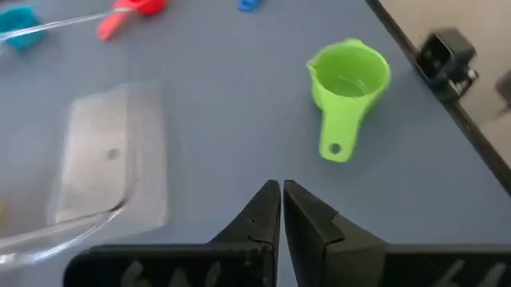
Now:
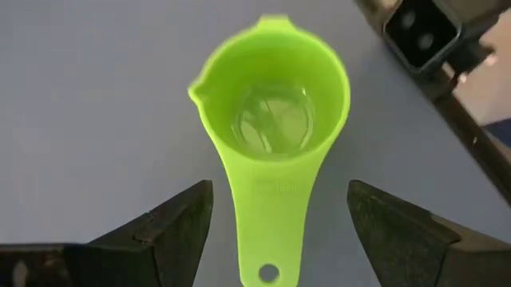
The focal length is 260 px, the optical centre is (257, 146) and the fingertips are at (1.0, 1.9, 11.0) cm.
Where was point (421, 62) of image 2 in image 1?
[433, 75]
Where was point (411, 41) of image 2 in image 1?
[429, 63]
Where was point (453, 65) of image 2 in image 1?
[453, 79]
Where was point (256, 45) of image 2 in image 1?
[343, 51]
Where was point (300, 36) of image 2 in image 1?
[366, 48]
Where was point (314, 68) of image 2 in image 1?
[369, 66]
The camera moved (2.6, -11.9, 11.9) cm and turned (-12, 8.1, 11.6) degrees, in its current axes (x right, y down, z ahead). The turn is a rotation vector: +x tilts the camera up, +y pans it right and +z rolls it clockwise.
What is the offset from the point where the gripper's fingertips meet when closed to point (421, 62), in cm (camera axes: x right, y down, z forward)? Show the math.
Match in image 1: (433, 75)
Lens distortion: small
With the camera's turn undone = (433, 75) rotated by (12, -8.1, -11.6) degrees = (374, -11)
Disparity in y = -11 - 62 = -73 px
Pixels from centre = -11 - 146 = -157 px
Depth = (focal length × move down - pixels from centre × move ahead) / disparity = (260 × (-11.9) - (-157) × 11.9) / (-73) = (-3094 - (-1868.3)) / (-73) = -1225.7 / (-73) = 16.8 cm
Right of the camera = (x - centre x) × depth / focal length = (421 - 257) × 16.8 / 260 = 10.6 cm
Down from the camera = (y - centre y) × depth / focal length = (62 - 146) × 16.8 / 260 = -5.4 cm
From the fingertips = (right, down, depth) - fingertips = (10.6, -5.4, 16.8) - (1.0, 1.9, 11.0) = (9.6, -7.3, 5.8) cm
Is that point where the fingertips would close? no
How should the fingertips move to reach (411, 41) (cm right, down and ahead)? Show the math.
Match in image 1: (429, 63)
Lens distortion: small
With the camera's turn undone = (429, 63) rotated by (12, -8.1, -11.6) degrees = (370, -24)
Disparity in y = -24 - 41 = -65 px
Pixels from centre = -24 - 146 = -170 px
Depth = (focal length × move down - pixels from centre × move ahead) / disparity = (260 × (-11.9) - (-170) × 11.9) / (-65) = (-3094 - (-2023)) / (-65) = -1071 / (-65) = 16.5 cm
Right of the camera ≈ 9.9 cm
Down from the camera ≈ -6.8 cm
From the fingertips = (right, down, depth) - fingertips = (9.9, -6.8, 16.5) - (1.0, 1.9, 11.0) = (8.9, -8.7, 5.5) cm
Is that point where the fingertips would close? no
